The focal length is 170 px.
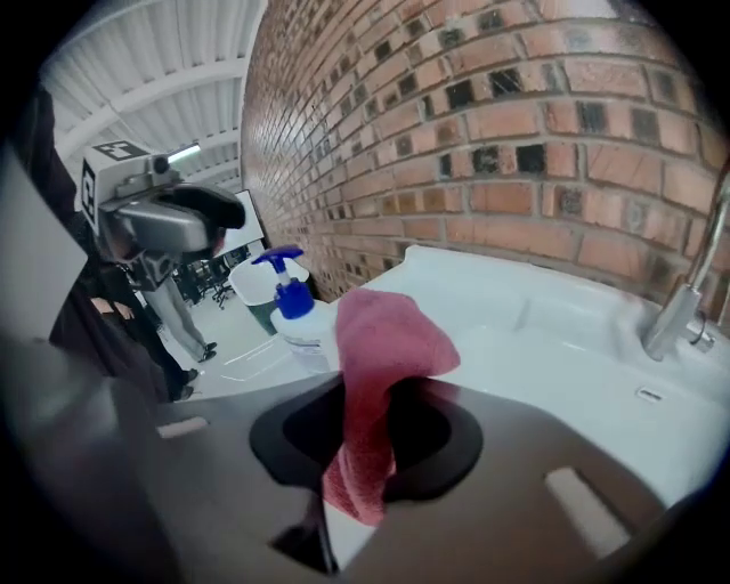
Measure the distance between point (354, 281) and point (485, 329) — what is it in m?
0.64

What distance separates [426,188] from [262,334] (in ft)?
6.70

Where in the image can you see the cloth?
(378, 353)

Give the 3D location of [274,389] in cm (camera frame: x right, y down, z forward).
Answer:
(-4.5, 4.9, 7.0)

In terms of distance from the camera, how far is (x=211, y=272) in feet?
9.56

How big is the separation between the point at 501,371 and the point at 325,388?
20.4cm

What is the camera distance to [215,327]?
2.11m

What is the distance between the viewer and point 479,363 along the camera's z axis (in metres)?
0.18

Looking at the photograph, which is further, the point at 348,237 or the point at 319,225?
the point at 319,225

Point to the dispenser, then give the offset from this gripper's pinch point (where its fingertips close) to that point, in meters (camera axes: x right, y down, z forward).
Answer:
(291, 311), offset (-0.054, -0.034, 0.023)

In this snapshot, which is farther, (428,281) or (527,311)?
(428,281)

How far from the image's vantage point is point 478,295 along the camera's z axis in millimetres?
258

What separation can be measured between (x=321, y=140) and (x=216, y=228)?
0.60 metres

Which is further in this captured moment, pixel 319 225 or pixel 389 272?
pixel 319 225

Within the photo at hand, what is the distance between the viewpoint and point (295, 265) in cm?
160.6

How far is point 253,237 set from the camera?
9.198 feet

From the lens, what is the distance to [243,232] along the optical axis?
2.68 meters

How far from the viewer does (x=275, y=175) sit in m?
1.06

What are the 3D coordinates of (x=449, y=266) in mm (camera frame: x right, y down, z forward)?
(166, -43, 328)
